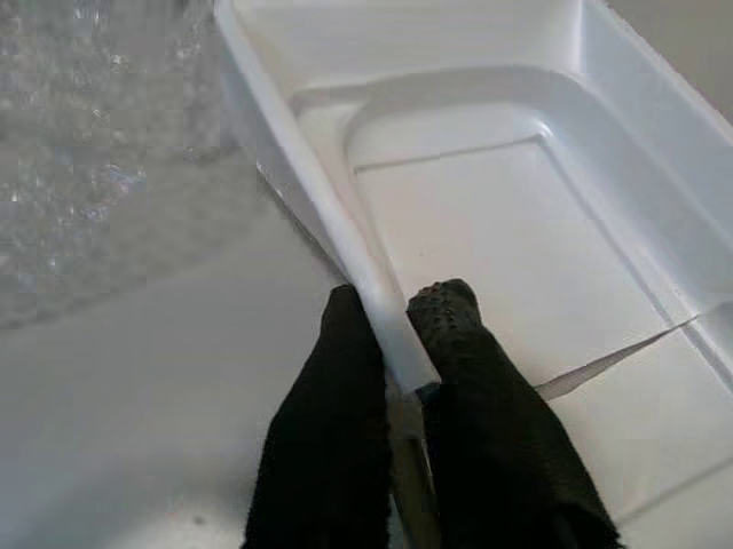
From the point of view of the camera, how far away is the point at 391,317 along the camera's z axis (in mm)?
77

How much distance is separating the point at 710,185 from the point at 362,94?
0.387 feet

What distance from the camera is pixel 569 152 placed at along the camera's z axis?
0.178 metres

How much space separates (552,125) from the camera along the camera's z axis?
18.1cm

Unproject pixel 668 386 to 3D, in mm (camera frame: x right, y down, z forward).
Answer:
(93, 37, 141)

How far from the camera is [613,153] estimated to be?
17.0 cm

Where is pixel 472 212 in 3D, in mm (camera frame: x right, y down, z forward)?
(35, -18, 153)

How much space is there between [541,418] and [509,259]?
8.9 centimetres

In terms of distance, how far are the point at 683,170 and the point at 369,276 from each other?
13.5 cm

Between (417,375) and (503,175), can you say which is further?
(503,175)

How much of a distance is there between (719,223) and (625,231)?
0.088ft

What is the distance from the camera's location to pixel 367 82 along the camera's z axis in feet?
0.494

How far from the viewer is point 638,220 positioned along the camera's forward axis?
167 millimetres

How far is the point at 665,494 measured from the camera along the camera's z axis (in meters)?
0.128

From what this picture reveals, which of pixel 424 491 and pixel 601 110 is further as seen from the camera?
pixel 601 110

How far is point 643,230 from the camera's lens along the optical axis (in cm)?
16.6

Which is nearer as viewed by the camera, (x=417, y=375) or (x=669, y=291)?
(x=417, y=375)

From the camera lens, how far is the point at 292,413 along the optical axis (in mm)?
63

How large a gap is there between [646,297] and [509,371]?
11.4cm

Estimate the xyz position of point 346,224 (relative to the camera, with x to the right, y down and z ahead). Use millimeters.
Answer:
(-3, -8, 87)

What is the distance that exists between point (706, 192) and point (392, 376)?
0.458ft
